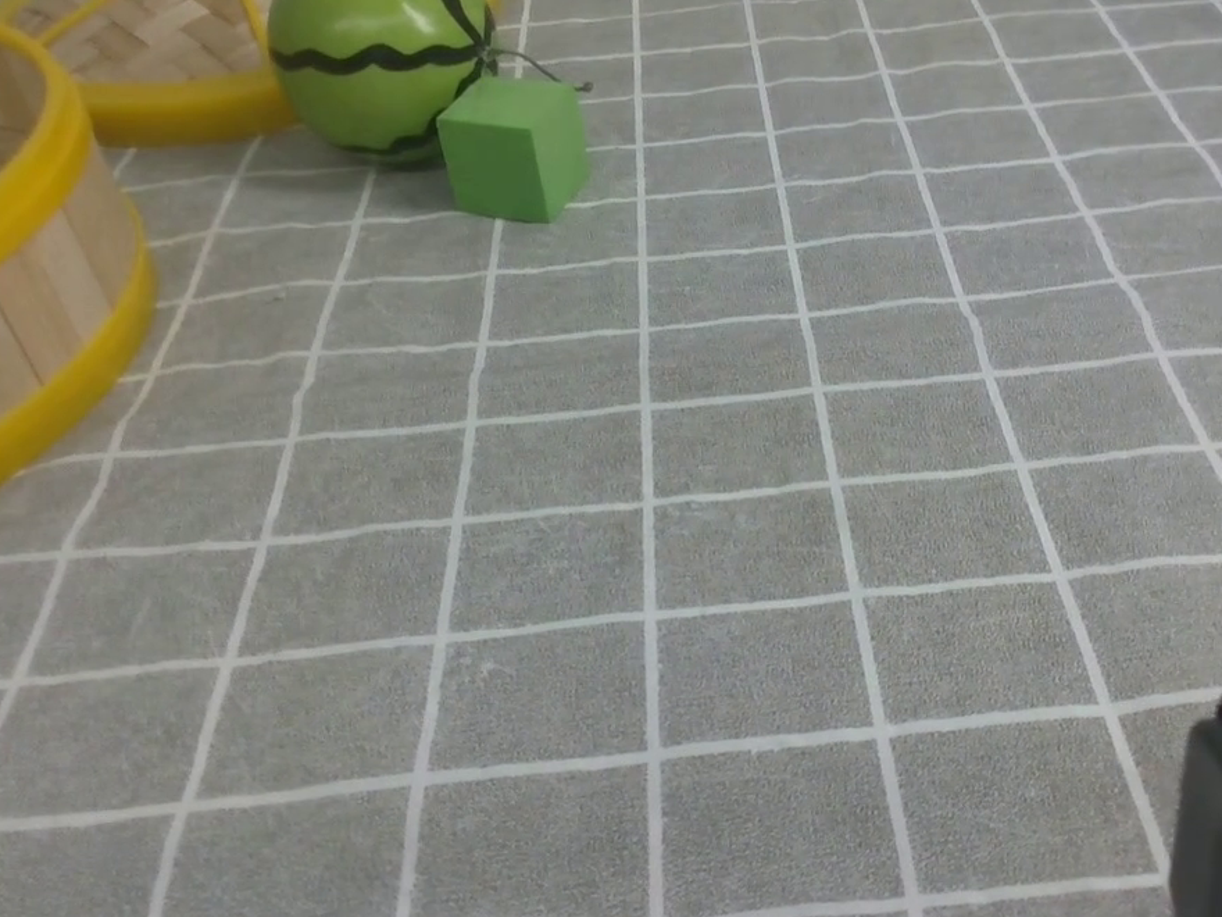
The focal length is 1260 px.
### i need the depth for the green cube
The depth of the green cube is 40 cm.

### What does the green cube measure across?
The real-world width of the green cube is close to 5 cm.

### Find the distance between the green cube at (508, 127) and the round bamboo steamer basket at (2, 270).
As the crow flies, the green cube at (508, 127) to the round bamboo steamer basket at (2, 270) is 15 cm.

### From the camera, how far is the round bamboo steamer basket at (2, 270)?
In camera coordinates, the round bamboo steamer basket at (2, 270) has a depth of 33 cm.

